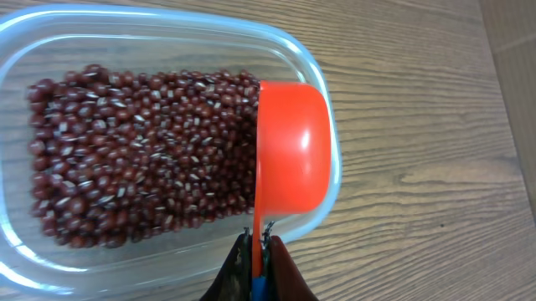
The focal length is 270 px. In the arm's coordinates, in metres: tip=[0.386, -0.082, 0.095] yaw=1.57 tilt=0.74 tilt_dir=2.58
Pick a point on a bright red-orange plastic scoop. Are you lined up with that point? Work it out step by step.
Bright red-orange plastic scoop: pixel (293, 120)
Where the gripper would land if lowered vertically: (208, 226)
Gap right in the image ≈ 0.006 m
Gap up in the image ≈ 0.045 m
Image right, in the arm's axes = (cos(yaw), sin(yaw)) = (cos(1.57), sin(1.57)) = (0.001, 1.000)
Image up, in the arm's axes = (-sin(yaw), cos(yaw)) = (-1.000, 0.001)
Move = gap right · image right + gap up · image up = 0.006 · (0.001, 1.000) + 0.045 · (-1.000, 0.001) = (-0.045, 0.006) m
New position = tip + move = (0.386, -0.082) + (-0.045, 0.006) = (0.341, -0.076) m
Length of the move = √((-0.045)² + 0.006²) = 0.045 m
Lined up (within 0.02 m)? 0.045 ≥ 0.02, so no
